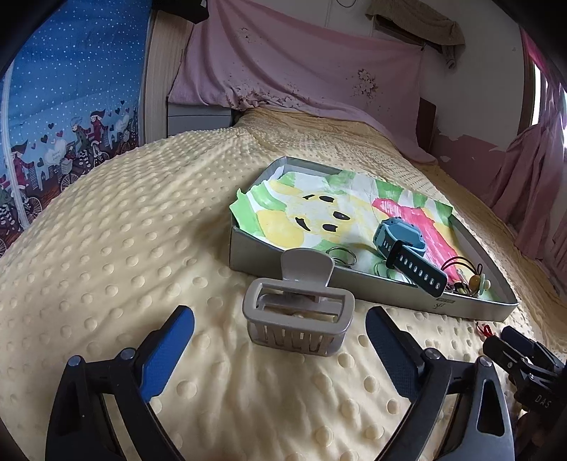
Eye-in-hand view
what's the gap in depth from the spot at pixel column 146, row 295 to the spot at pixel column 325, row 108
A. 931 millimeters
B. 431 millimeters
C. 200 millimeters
A. 931 millimeters
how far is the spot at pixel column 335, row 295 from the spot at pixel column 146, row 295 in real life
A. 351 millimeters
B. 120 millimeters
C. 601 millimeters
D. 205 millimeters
B. 120 millimeters
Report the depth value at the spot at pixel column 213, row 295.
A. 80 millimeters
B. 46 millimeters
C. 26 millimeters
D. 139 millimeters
D. 139 millimeters
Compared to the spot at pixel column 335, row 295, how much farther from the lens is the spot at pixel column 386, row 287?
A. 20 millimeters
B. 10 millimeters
A. 20 millimeters
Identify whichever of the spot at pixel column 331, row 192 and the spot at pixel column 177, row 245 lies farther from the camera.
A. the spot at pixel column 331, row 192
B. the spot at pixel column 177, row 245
A. the spot at pixel column 331, row 192
